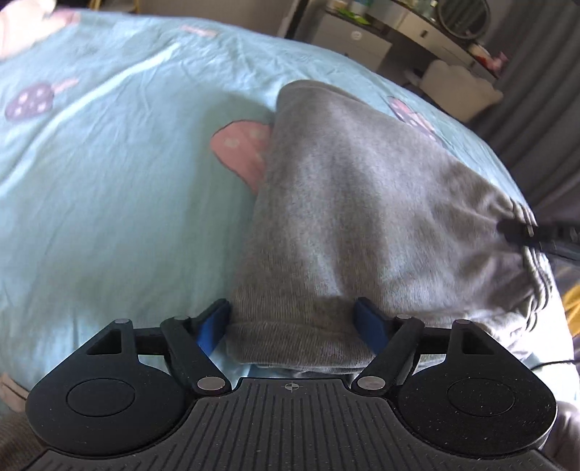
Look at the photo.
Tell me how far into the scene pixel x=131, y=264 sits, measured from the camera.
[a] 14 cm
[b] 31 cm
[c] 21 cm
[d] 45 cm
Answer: a
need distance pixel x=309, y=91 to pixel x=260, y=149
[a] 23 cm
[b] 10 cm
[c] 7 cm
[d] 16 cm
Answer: c
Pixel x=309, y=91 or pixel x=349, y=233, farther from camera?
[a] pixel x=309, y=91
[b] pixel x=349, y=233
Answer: a
